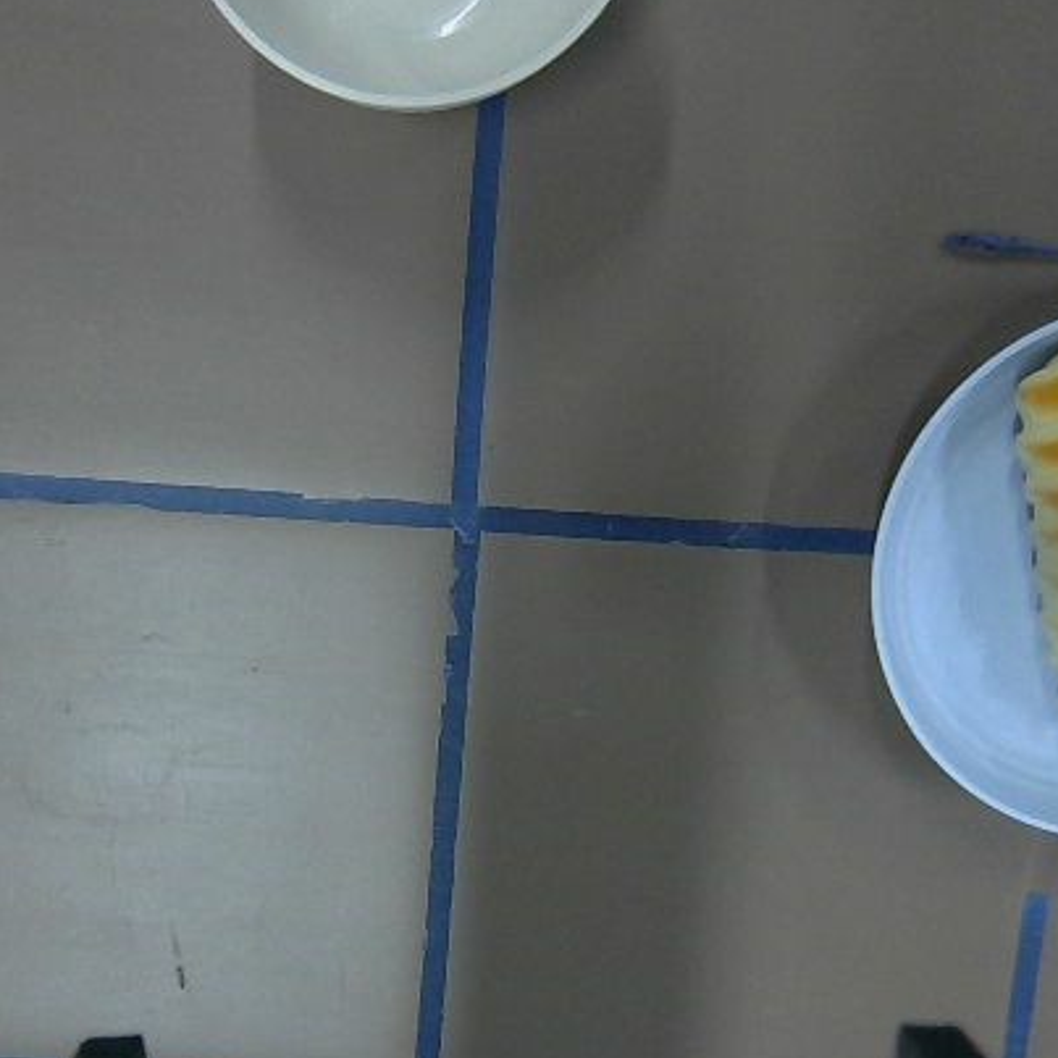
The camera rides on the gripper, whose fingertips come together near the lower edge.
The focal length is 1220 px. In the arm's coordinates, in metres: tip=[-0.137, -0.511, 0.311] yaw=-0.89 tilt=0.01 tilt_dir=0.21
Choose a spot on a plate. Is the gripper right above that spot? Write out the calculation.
Plate: at (956, 626)
Spot straight below the gripper: (452, 683)
Error right in the image ≈ 0.197 m
Error up in the image ≈ 0.018 m
Image right, in the arm's axes = (cos(yaw), sin(yaw)) = (cos(-0.89), sin(-0.89)) = (0.629, -0.777)
Image up, in the arm's axes = (-sin(yaw), cos(yaw)) = (0.777, 0.629)
Move = error right * image right + error up * image up = 0.197 * (0.629, -0.777) + 0.018 * (0.777, 0.629) = (0.138, -0.142) m
Goal = tip + move = (-0.137, -0.511) + (0.138, -0.142) = (0.001, -0.653) m
Length of the move = sqrt(0.138^2 + (-0.142)^2) = 0.198 m
Lined up (within 0.02 m)? 0.198 >= 0.02, so no
